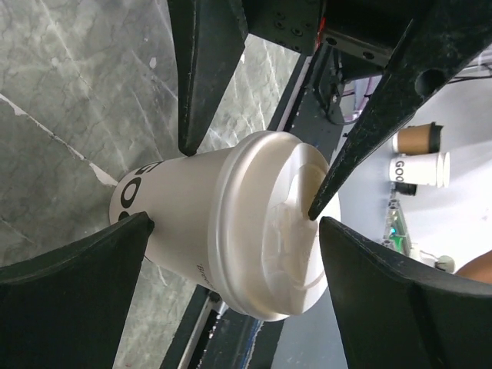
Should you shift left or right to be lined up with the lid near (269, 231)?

I'd say right.

